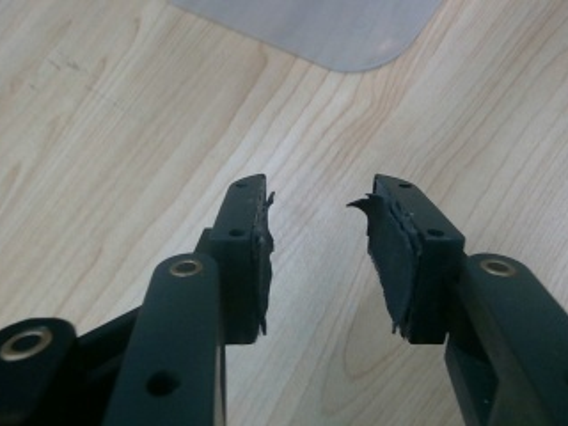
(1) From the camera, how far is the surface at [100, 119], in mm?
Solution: 224
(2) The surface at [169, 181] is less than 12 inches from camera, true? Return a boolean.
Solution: true
